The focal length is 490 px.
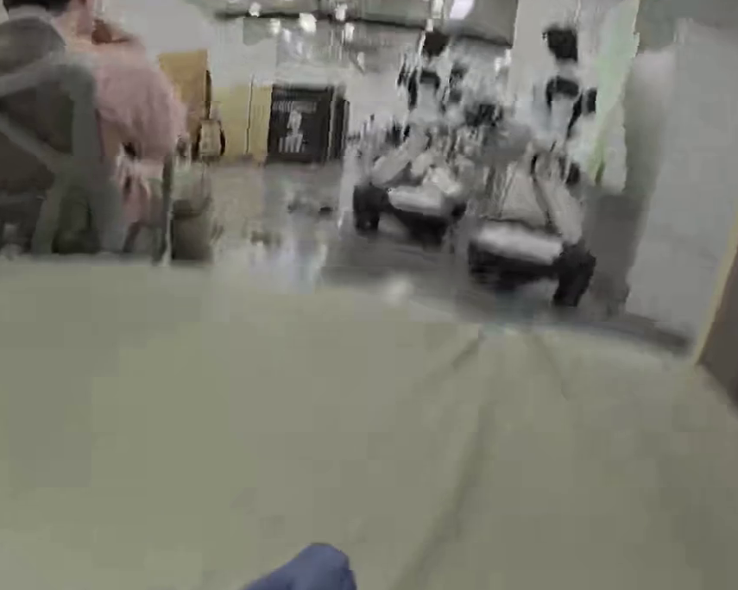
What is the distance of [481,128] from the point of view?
3.152m

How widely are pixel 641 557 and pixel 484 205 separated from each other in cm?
349.4

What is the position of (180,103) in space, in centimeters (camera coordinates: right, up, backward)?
(-42.2, 47.7, -108.3)

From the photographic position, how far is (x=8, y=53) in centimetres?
69.5

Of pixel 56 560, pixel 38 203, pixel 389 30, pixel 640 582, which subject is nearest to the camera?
pixel 56 560

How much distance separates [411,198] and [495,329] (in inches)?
108.27

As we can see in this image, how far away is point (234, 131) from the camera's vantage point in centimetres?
702.7

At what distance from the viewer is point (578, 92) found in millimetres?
2325

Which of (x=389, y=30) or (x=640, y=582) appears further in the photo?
(x=389, y=30)

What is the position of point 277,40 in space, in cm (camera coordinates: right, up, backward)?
(-124.0, 396.4, -695.2)

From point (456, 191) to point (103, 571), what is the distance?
3.667 metres

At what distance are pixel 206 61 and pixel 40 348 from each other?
4.739ft

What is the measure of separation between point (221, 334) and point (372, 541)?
0.378 metres

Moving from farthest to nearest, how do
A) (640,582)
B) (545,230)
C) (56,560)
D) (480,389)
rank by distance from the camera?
(545,230), (480,389), (640,582), (56,560)

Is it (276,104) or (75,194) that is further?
(276,104)

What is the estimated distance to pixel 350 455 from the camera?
0.422m

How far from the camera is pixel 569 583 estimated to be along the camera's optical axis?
311 mm

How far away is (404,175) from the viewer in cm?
365.8

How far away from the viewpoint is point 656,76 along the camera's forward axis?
2.595 meters

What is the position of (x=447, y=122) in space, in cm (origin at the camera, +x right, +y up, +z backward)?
(53.7, 118.3, -325.9)

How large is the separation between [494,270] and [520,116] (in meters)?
0.842

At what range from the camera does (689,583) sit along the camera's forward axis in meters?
0.320

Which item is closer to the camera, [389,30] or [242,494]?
[242,494]
